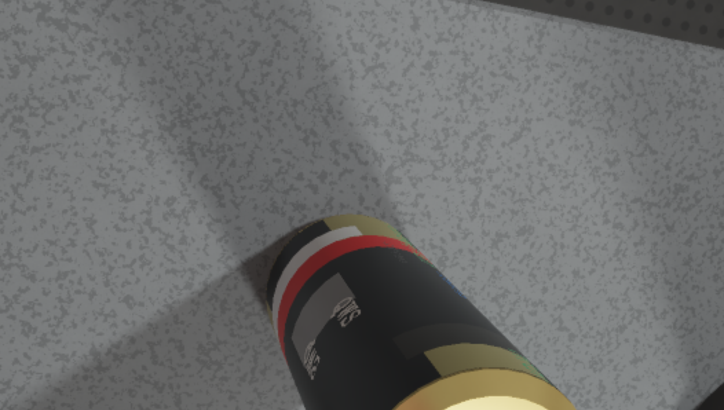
I want the one farther from the camera, the point at (48,370) or the can at (423,398). Format: JSON
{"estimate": "point at (48,370)"}
the depth at the point at (120,95)? In metres, please. A rough figure will do. Format: JSON
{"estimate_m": 0.29}
Find the distance between the point at (40,244) and the camera. In metres, please. A rough figure will do. Format: JSON
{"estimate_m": 0.30}
